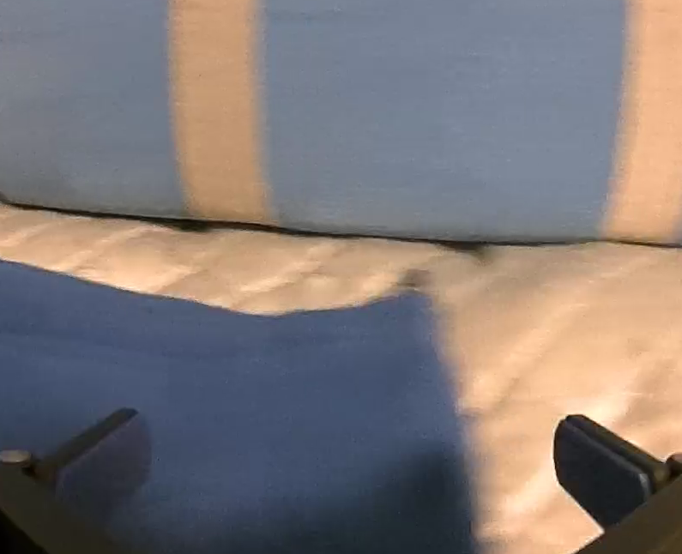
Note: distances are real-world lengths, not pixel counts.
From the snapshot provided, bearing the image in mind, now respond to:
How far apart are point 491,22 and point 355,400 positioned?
17.3 cm

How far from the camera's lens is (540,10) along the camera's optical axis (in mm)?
250

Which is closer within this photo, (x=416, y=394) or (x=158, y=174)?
(x=416, y=394)

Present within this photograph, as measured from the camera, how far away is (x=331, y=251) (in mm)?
308

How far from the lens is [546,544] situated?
0.19 m

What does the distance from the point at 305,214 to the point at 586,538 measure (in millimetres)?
199

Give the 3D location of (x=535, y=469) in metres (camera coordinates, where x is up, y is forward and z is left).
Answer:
(-0.066, 0.206, -0.066)

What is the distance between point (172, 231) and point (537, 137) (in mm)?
192

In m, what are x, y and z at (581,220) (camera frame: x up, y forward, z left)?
(0.027, 0.297, -0.117)

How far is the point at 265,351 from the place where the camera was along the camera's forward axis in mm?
198

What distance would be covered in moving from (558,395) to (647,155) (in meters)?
0.13

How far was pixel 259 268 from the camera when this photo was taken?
0.30 meters

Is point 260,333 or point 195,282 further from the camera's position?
point 195,282

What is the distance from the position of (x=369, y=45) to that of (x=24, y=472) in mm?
230

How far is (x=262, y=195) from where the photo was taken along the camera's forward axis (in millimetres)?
312

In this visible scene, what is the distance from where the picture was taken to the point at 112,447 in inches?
4.34

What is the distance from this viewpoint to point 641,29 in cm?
24.7

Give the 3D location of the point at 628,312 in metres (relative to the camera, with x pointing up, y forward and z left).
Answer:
(-0.015, 0.244, -0.118)

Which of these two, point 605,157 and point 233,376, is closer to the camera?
point 233,376

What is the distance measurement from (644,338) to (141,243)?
0.25 metres

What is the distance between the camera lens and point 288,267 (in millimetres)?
305

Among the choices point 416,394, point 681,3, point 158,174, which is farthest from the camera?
point 158,174

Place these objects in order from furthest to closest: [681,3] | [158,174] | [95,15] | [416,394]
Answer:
[158,174] > [95,15] > [681,3] > [416,394]
